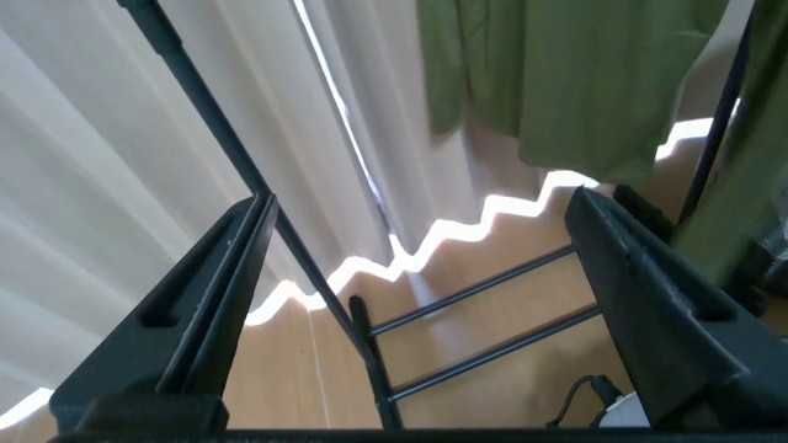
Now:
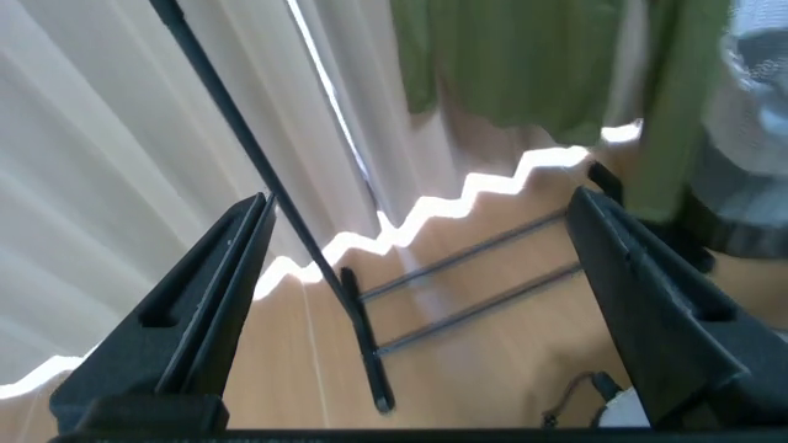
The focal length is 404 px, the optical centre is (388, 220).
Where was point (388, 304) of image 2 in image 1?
[401, 337]
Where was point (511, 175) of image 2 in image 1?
[534, 198]
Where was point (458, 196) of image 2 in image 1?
[478, 220]
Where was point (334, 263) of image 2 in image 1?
[339, 291]
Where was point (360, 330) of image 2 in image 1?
[372, 368]
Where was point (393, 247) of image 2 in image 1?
[404, 273]
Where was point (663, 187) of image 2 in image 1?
[734, 238]
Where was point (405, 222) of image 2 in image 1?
[420, 248]
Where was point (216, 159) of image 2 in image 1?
[214, 182]
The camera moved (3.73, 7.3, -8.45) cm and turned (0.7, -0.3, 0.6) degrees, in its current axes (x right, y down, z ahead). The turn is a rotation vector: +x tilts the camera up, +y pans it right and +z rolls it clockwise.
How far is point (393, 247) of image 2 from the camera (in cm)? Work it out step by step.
In image 1: (404, 273)
Lens distortion: small
With the camera's turn undone = (404, 273) rotated by (-0.7, 0.3, -0.6) degrees = (407, 278)
Shift in y = 278 - 247 = 31 px
Pixels from centre = 278 - 220 = 58 px
Depth = (focal length × move down - pixels from centre × move ahead) / shift = (404 × 7.3 - 58 × (-8.45)) / 31 = (2949.2 - (-490.1)) / 31 = 3439.3 / 31 = 110.9 cm
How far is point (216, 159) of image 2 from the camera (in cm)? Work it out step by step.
In image 1: (214, 182)
Lens distortion: small
With the camera's turn undone = (214, 182) rotated by (-0.7, 0.3, -0.6) degrees = (216, 189)
Shift in y = 189 - 159 = 30 px
Pixels from centre = 189 - 220 = -31 px
Depth = (focal length × move down - pixels from centre × move ahead) / shift = (404 × 7.3 - (-31) × (-8.45)) / 30 = (2949.2 - 261.95) / 30 = 2687.25 / 30 = 89.6 cm
